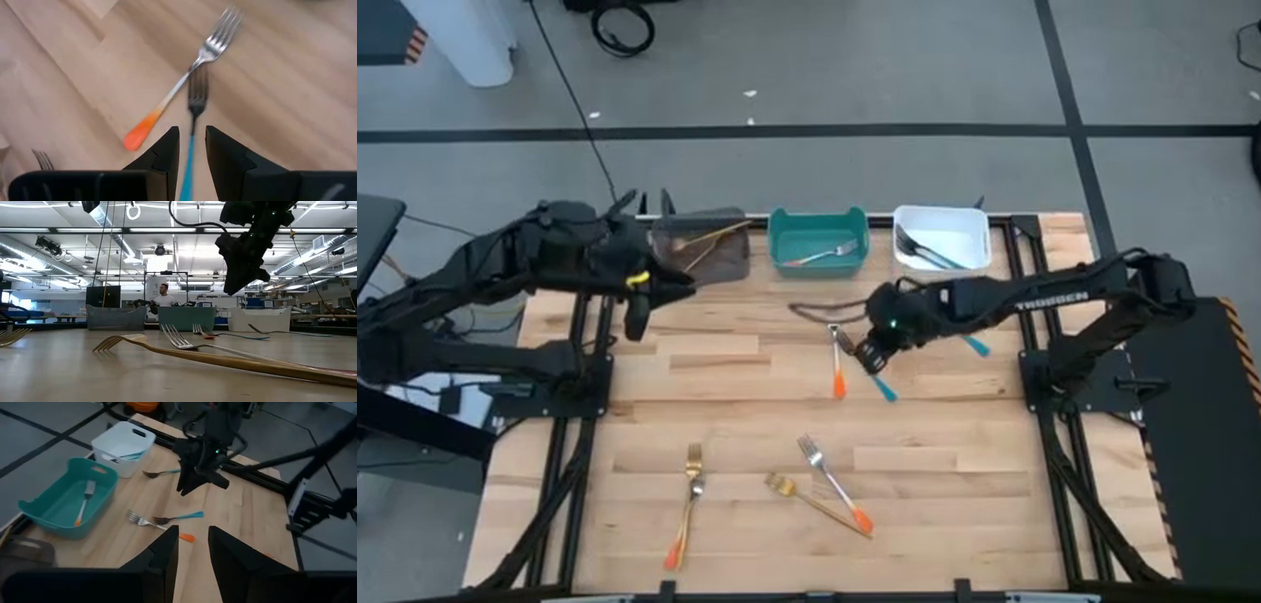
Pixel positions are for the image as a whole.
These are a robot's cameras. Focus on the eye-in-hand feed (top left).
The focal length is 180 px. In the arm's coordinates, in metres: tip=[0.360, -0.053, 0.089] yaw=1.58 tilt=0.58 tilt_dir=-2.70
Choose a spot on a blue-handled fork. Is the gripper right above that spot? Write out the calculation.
Blue-handled fork: pixel (194, 97)
Where the gripper would land: (210, 131)
Offset right in the image: about -0.016 m
Offset up in the image: about 0.038 m
Image right, in the arm's axes = (cos(yaw), sin(yaw)) = (cos(1.58), sin(1.58)) = (-0.009, 1.000)
Image up, in the arm's axes = (-sin(yaw), cos(yaw)) = (-1.000, -0.009)
Move = offset right * image right + offset up * image up = -0.016 * (-0.009, 1.000) + 0.038 * (-1.000, -0.009) = (-0.038, -0.016) m
Target = tip + move = (0.360, -0.053) + (-0.038, -0.016) = (0.322, -0.069) m
Distance to move = sqrt((-0.038)^2 + (-0.016)^2) = 0.041 m
Lined up (within 0.02 m)? 0.041 >= 0.02, so no
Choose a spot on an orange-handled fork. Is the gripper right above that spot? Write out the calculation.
Orange-handled fork: pixel (143, 129)
Where the gripper would land: (210, 131)
Offset right in the image: about -0.079 m
Offset up in the image: about 0.003 m
Image right, in the arm's axes = (cos(yaw), sin(yaw)) = (cos(1.58), sin(1.58)) = (-0.009, 1.000)
Image up, in the arm's axes = (-sin(yaw), cos(yaw)) = (-1.000, -0.009)
Move = offset right * image right + offset up * image up = -0.079 * (-0.009, 1.000) + 0.003 * (-1.000, -0.009) = (-0.002, -0.079) m
Target = tip + move = (0.360, -0.053) + (-0.002, -0.079) = (0.358, -0.132) m
Distance to move = sqrt((-0.002)^2 + (-0.079)^2) = 0.079 m
Lined up (within 0.02 m)? 0.079 >= 0.02, so no
